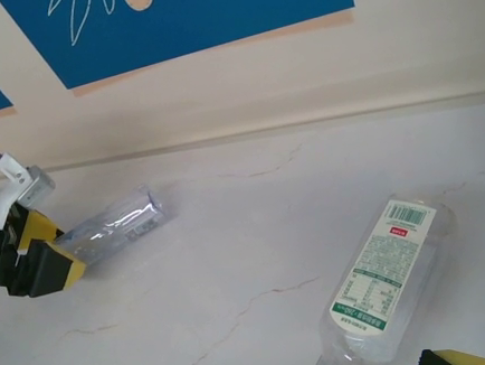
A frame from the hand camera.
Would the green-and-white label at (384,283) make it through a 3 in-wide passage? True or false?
True.

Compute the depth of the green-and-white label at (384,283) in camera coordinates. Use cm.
32

